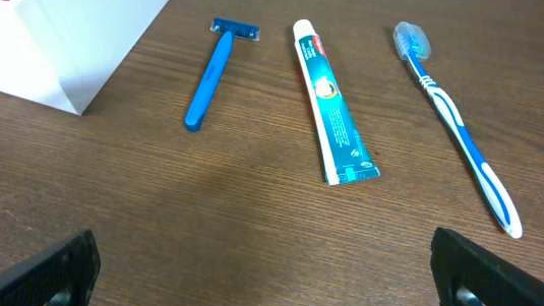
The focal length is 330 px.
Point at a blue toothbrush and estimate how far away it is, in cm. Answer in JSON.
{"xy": [413, 44], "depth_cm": 28.3}
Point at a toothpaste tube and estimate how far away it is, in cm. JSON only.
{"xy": [349, 166], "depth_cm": 21.6}
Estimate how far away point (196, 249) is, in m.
0.189
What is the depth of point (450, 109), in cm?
24.9
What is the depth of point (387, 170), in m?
0.226
